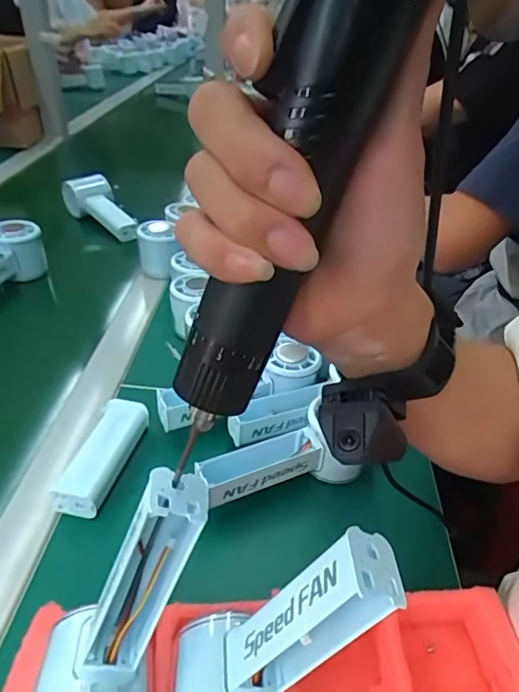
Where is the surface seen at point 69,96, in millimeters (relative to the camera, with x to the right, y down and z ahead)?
(-567, -752, 1633)

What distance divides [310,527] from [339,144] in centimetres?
32.3

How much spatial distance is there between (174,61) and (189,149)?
322 millimetres

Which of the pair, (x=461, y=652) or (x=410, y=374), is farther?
(x=461, y=652)

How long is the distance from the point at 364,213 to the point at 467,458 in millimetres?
221

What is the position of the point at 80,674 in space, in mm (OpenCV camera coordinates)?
(-81, 151, 241)

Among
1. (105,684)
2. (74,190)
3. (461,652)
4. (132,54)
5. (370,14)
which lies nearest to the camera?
(370,14)

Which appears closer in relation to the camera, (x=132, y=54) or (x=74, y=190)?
(x=74, y=190)

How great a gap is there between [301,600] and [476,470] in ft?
0.614

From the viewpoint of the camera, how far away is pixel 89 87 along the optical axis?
5.604ft

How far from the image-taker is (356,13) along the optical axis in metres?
0.167

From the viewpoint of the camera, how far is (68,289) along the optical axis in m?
1.486

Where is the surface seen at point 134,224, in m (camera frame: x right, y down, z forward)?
(-0.181, -0.179, 0.782)

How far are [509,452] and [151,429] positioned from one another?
296 millimetres

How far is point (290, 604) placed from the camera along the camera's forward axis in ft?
0.748

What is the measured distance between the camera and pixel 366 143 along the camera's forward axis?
18.5cm

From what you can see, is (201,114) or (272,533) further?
(272,533)

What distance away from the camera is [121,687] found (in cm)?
24.2

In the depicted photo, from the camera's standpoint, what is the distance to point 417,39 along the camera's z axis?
178mm

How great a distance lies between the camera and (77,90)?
165.2 cm

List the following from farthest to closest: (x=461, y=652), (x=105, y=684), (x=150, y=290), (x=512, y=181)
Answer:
(x=150, y=290)
(x=512, y=181)
(x=461, y=652)
(x=105, y=684)

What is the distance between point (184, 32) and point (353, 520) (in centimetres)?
266.4

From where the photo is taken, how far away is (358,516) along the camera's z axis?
42.1 centimetres
